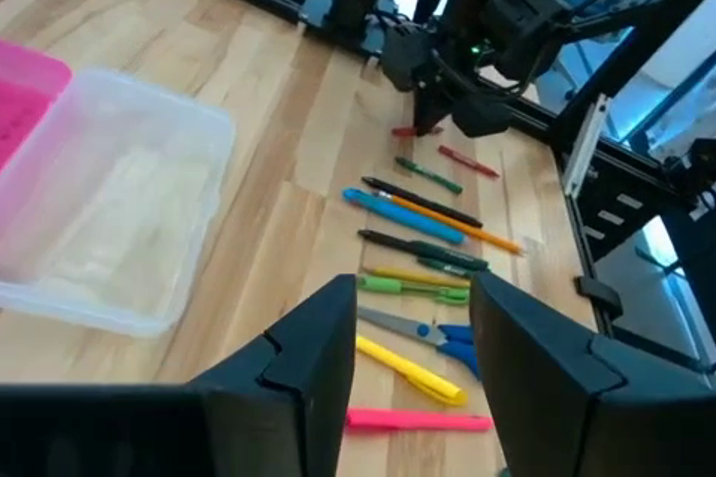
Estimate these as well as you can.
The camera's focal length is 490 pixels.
Prompt: Suppose the image is a map with north at the top. Is the black pen at x=374, y=183 north of the pink pencil at x=363, y=417?
Response: yes

Prompt: If the camera focused exactly on the pink pencil at x=363, y=417, would the black pen at x=374, y=183 be blurred because it lies behind the focus or in front of the focus?
Response: behind the focus

